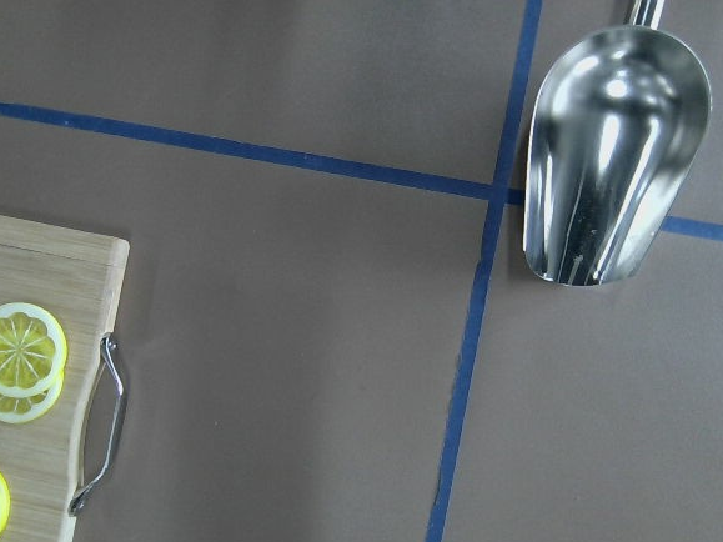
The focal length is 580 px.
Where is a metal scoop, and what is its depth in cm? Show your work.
Position in the image: (623, 103)
Endpoints: (535, 109), (684, 175)
Apparent span = √((684 − 535)² + (175 − 109)²) = 163 px
Physical span ≈ 9.4 cm
Distance from the camera = focal length × physical span / apparent span = 580 × 9.4 / 163 = 33.4 cm
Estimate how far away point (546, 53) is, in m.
0.363
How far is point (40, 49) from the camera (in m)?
0.380
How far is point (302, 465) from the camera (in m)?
0.369
